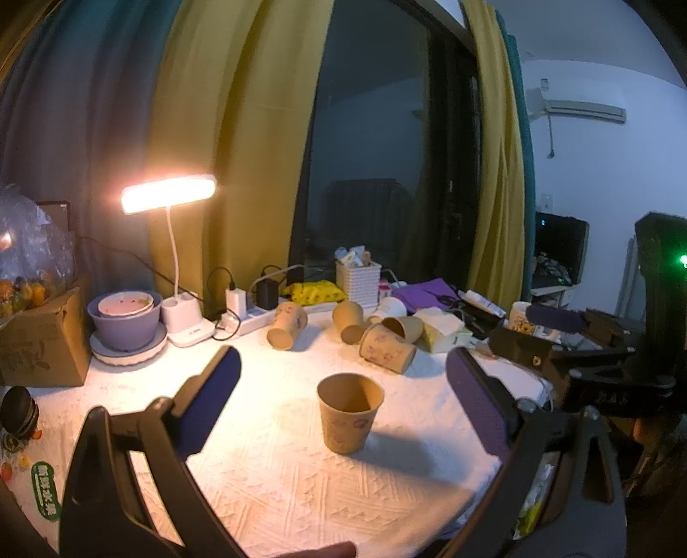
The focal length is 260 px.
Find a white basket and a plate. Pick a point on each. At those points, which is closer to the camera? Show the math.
White basket: at (359, 283), depth ≈ 68.5 cm
Plate: at (139, 357), depth ≈ 33.5 cm
Compare the depths: 33.5 < 68.5
Closer: plate
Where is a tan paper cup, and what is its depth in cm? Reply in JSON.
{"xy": [351, 400], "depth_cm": 29.7}
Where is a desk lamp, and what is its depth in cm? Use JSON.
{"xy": [187, 326], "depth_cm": 47.5}
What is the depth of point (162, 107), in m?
0.322
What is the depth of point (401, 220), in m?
1.106
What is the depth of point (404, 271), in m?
1.212
